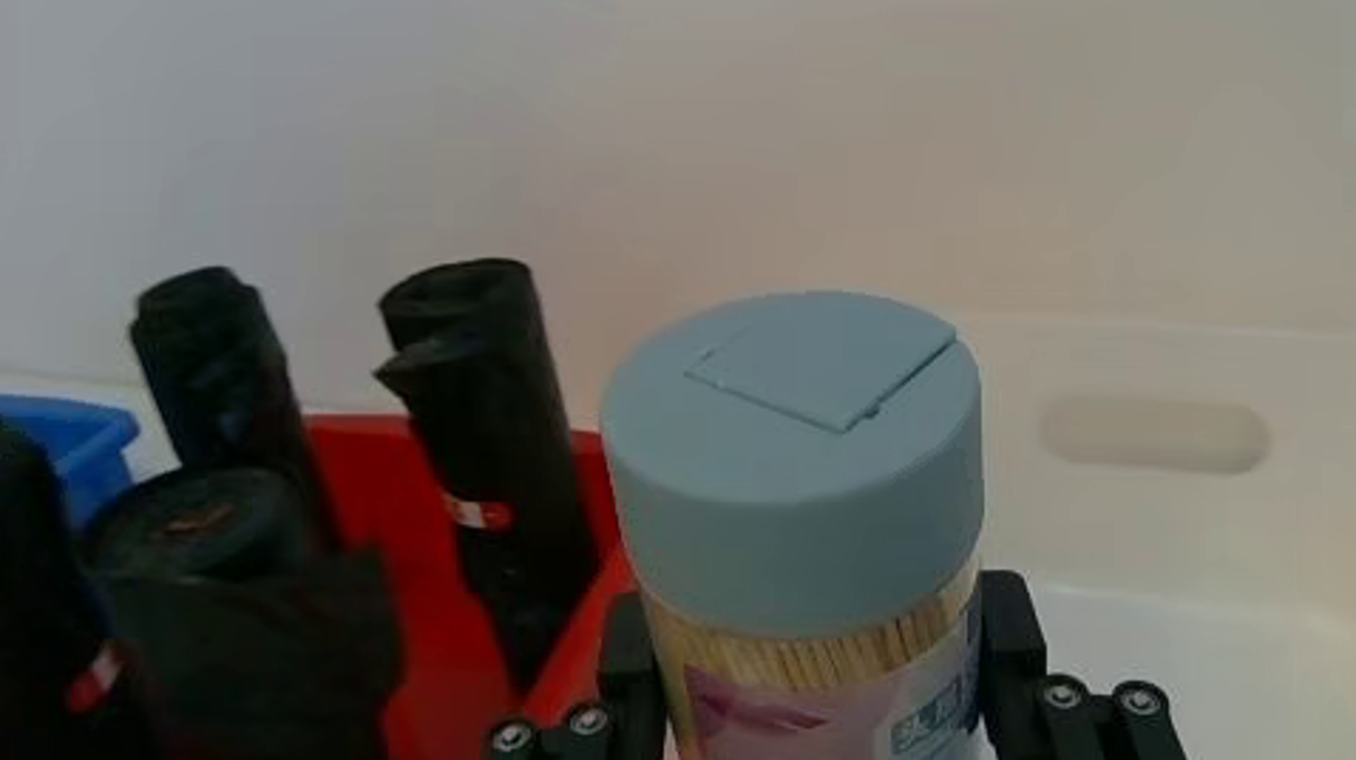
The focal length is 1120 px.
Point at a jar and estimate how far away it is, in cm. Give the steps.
Location: (787, 432)
Edges: (642, 586), (973, 562)
Size in pixels = sqrt((973 - 642)^2 + (586 - 562)^2) = 332 px
Actual size ≈ 3.8 cm
Distance from the camera = focal length * actual size / size in pixels = 1120 * 3.8 / 332 = 12.8 cm
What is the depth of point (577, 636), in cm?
34.1
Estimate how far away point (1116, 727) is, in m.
0.140
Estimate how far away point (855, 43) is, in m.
0.425
